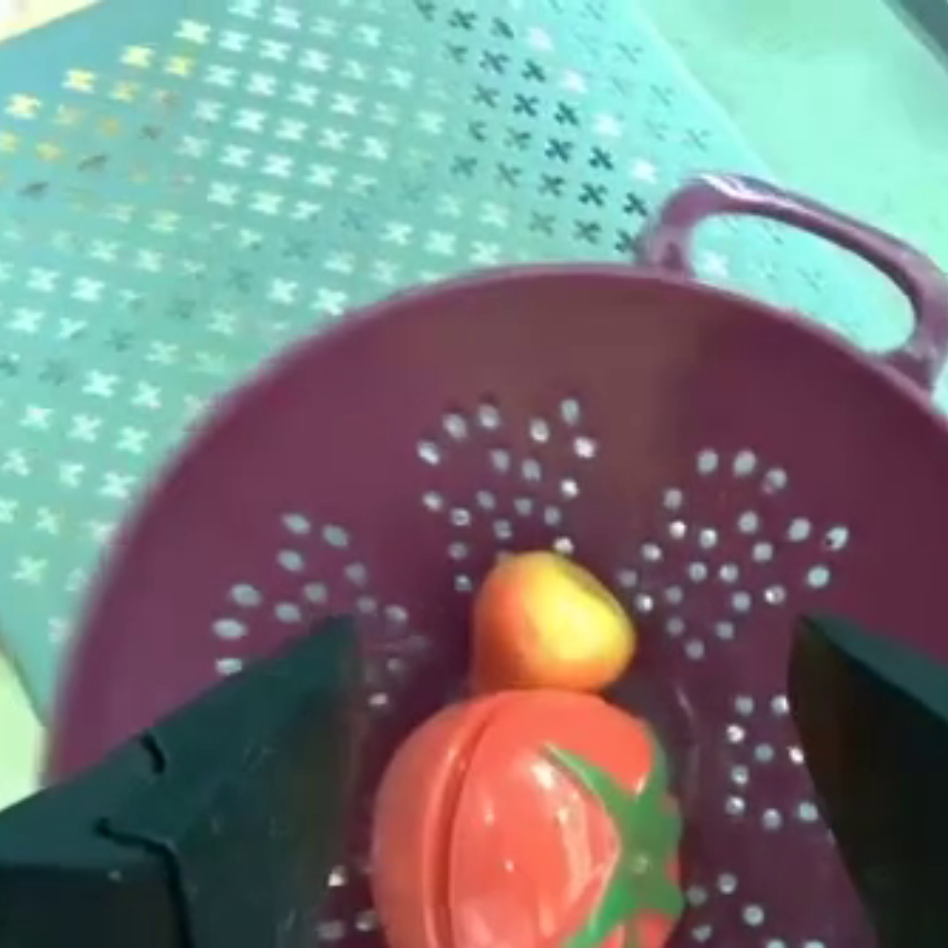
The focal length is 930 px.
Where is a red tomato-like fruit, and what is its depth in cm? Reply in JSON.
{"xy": [520, 850], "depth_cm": 14.7}
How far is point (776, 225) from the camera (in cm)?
23.6
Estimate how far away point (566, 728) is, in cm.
15.8
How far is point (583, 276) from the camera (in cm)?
15.4
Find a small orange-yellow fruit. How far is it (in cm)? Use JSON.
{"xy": [549, 617], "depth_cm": 16.9}
